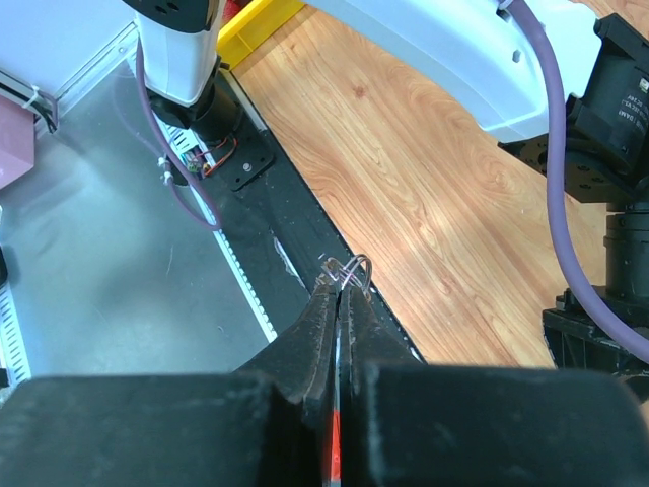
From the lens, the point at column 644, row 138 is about 22.3 cm away.
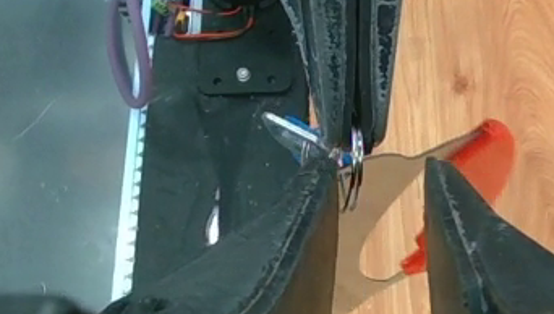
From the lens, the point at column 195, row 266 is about 9.4 cm away.
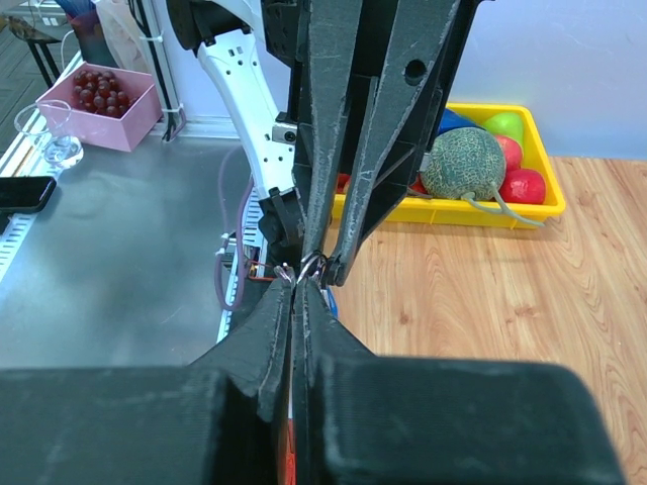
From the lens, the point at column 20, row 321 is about 56.6 cm away.
